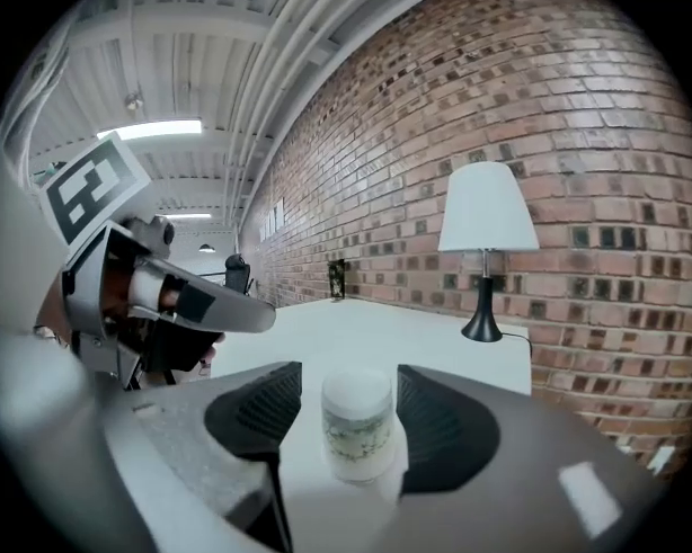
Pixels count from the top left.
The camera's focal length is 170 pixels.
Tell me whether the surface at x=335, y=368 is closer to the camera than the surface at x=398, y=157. yes
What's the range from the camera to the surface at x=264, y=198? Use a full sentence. From the viewpoint of this photo, the surface at x=264, y=198 is 227.7 cm away.
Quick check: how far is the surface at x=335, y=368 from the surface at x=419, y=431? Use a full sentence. Measured in 3D, the distance from the surface at x=335, y=368 to the surface at x=419, y=431 is 23.9 cm.
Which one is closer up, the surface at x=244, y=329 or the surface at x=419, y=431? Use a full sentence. Comparing the surface at x=244, y=329 and the surface at x=419, y=431, the smaller distance from the camera belongs to the surface at x=419, y=431.
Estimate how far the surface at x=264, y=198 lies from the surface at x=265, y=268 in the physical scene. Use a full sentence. distance from the surface at x=265, y=268 to the surface at x=264, y=198 is roughly 105.2 cm
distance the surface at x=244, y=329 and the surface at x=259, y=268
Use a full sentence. Measured point to point, the surface at x=244, y=329 and the surface at x=259, y=268 are 303.2 cm apart.
